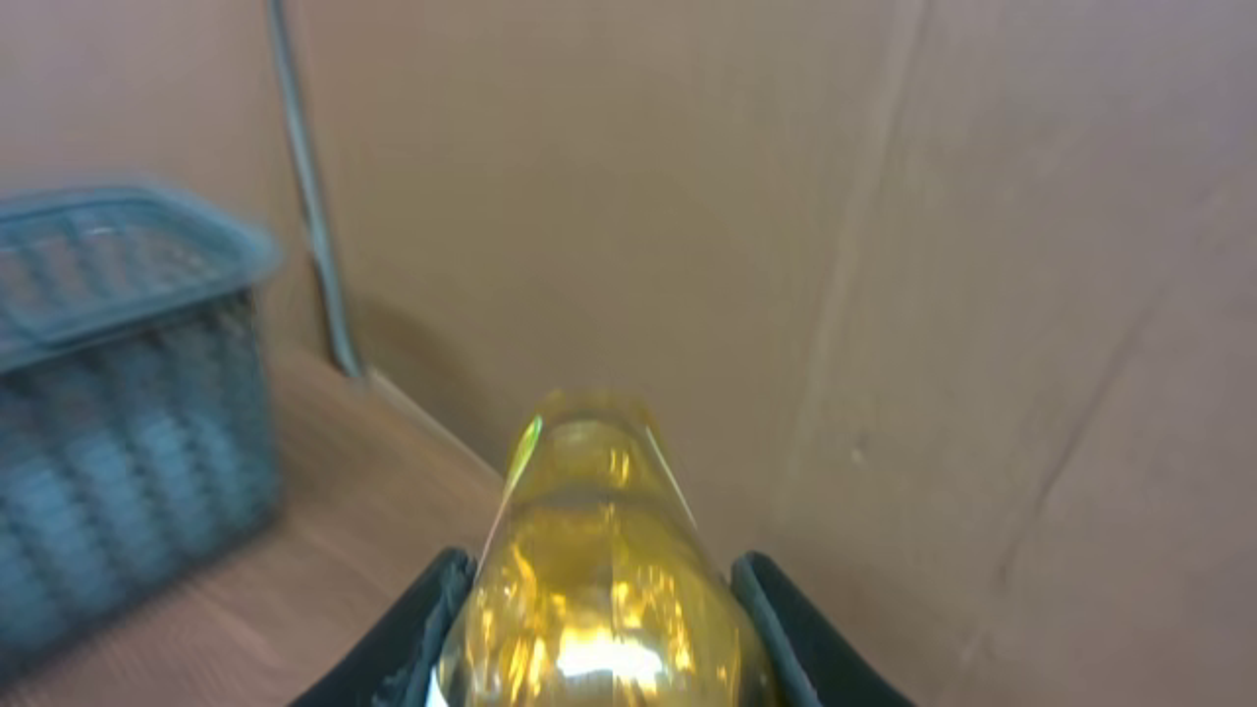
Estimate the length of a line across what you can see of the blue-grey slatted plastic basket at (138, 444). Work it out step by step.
True size ≈ 35.2 cm
Edges: (139, 189), (139, 596)
Size in pixels = 596 - 189 = 407 px
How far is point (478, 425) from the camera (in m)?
0.718
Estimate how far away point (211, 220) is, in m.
0.526
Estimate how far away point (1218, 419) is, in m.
0.273
